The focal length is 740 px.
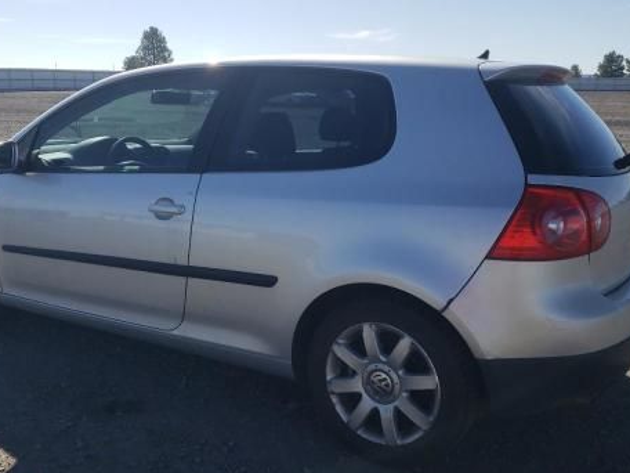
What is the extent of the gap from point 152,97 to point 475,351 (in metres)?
2.23

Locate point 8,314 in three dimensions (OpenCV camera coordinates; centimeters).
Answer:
(-205, 52, 487)

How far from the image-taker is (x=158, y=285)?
364 centimetres

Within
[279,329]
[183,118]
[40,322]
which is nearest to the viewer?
[279,329]

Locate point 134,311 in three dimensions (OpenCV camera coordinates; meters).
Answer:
(-0.94, 0.39, 3.81)

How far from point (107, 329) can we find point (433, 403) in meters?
1.88

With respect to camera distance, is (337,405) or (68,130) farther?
(68,130)

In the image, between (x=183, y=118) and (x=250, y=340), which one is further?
(x=183, y=118)

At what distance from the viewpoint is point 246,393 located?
384cm

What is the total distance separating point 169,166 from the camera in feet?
11.9

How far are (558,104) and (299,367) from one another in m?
1.63

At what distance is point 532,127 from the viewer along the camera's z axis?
294cm

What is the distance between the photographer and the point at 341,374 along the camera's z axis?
3228 millimetres

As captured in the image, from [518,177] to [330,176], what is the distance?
0.78m

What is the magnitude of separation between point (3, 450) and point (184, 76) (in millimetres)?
2001

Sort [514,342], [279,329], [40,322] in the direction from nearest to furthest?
[514,342]
[279,329]
[40,322]

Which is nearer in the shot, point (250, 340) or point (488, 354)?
point (488, 354)

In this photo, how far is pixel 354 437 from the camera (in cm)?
320

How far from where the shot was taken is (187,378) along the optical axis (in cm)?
400

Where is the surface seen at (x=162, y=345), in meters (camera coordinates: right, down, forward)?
(-0.79, 0.56, 3.79)

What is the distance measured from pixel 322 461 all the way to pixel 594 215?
59.9 inches

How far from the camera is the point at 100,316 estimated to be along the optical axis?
395 cm

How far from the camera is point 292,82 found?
3488 millimetres
